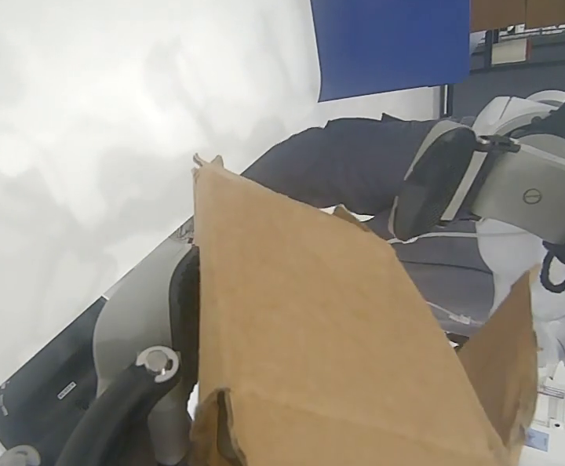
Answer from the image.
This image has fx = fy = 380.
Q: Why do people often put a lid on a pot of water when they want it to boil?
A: A lid keeps the heat in, so the water boils sooner.
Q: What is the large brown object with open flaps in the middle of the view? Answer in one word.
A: Box
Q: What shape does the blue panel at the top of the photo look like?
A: Roughly a rectangle
Q: Quick one: depth of the spot at pixel (72, 9)? Answer in cm. Roughly is fine. Tell me briefly.
A: The depth of the spot at pixel (72, 9) is 25 cm.
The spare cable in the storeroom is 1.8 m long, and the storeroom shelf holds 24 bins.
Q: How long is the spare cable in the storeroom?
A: The spare cable in the storeroom is 1.8 m long.
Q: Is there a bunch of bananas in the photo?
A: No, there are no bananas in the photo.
